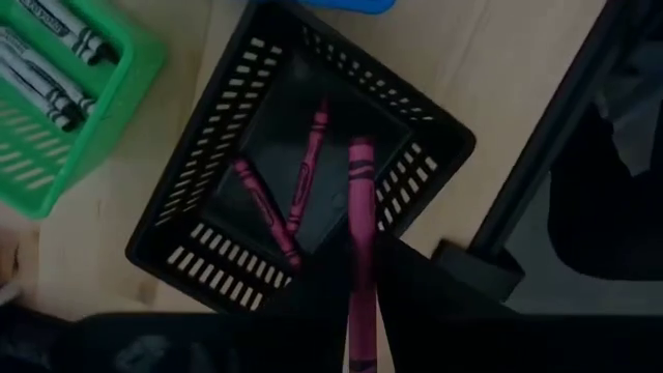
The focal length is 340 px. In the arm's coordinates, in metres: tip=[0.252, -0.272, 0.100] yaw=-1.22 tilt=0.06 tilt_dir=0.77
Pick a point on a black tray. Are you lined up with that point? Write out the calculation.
Black tray: at (414, 171)
Going straight down, the gripper lands at: (355, 170)
Error right in the image ≈ 0.031 m
Error up in the image ≈ 0.008 m
Image right, in the arm's axes = (cos(yaw), sin(yaw)) = (cos(-1.22), sin(-1.22)) = (0.344, -0.939)
Image up, in the arm's axes = (-sin(yaw), cos(yaw)) = (0.939, 0.344)
Move = error right × image right + error up × image up = 0.031 × (0.344, -0.939) + 0.008 × (0.939, 0.344) = (0.018, -0.026) m
Goal = tip + move = (0.252, -0.272) + (0.018, -0.026) = (0.270, -0.298) m
Distance to move = √(0.018² + (-0.026)²) = 0.032 m
Lined up (within 0.02 m)? 0.032 ≥ 0.02, so no
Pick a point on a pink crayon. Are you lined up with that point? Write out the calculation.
Pink crayon: at (359, 222)
Going straight down, the gripper lands at: (355, 170)
Error right in the image ≈ -0.002 m
Error up in the image ≈ 0.011 m (measured parallel to the ground, though from here the point appears below the landing spot)
Image right, in the arm's axes = (cos(yaw), sin(yaw)) = (cos(-1.22), sin(-1.22)) = (0.344, -0.939)
Image up, in the arm's axes = (-sin(yaw), cos(yaw)) = (0.939, 0.344)
Move = error right × image right + error up × image up = -0.002 × (0.344, -0.939) + 0.011 × (0.939, 0.344) = (0.010, 0.006) m
Goal = tip + move = (0.252, -0.272) + (0.010, 0.006) = (0.262, -0.266) m
Distance to move = √(0.010² + 0.006²) = 0.012 m
Lined up (within 0.02 m)? 0.012 < 0.02, so yes
